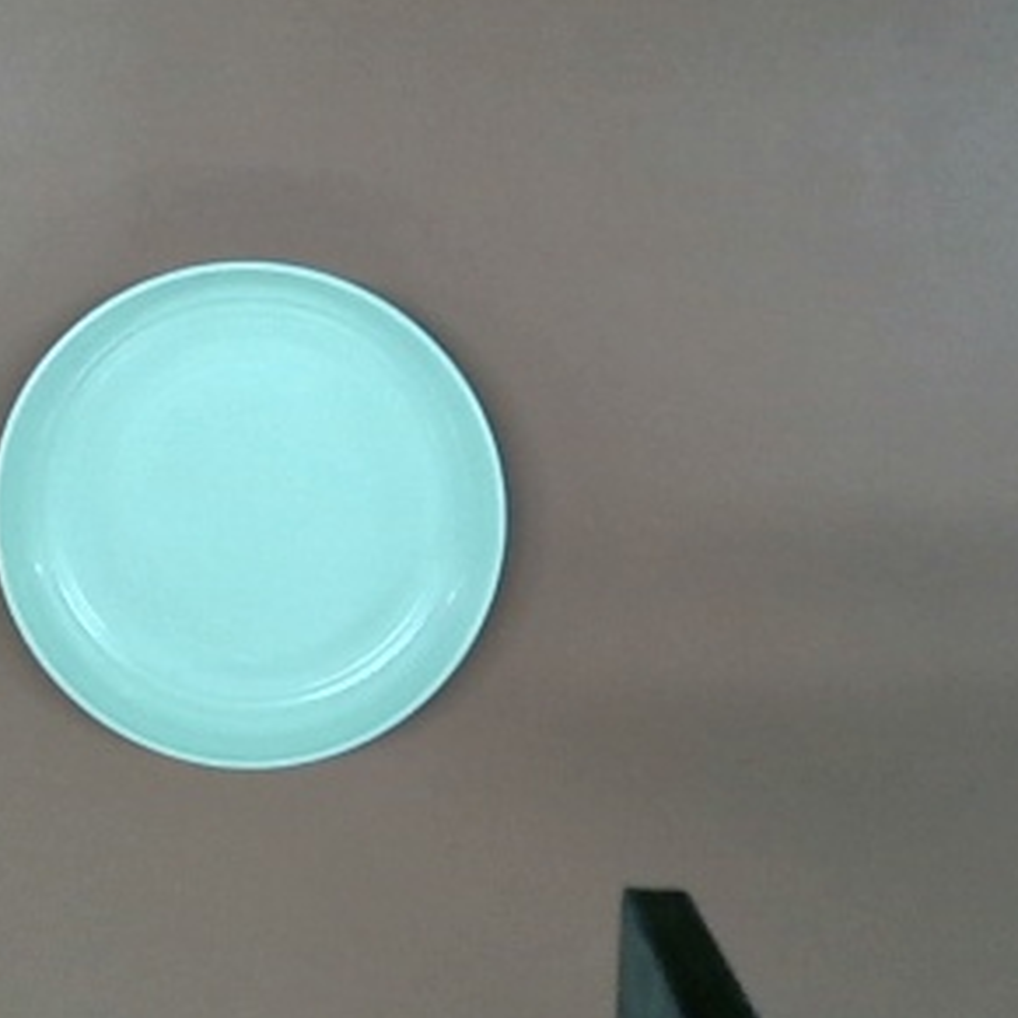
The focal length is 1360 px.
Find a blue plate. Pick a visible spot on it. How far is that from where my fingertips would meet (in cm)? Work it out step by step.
Where the fingertips would meet: at (234, 918), depth ≈ 16.4 cm
Blue plate: at (250, 515), depth ≈ 54.1 cm
Forward = object depth - fingertip depth = 54.1 - 16.4 = 37.7 cm
Right of the fingertips ≈ -1.8 cm
Down from the fingertips ≈ -2.4 cm
Total distance = √(forward² + right² + down²) = √(37.7² + (-1.8)² + (-2.4)²) = 37.8 cm
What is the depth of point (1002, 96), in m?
0.519
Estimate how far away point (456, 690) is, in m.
0.553
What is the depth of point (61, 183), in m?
0.531
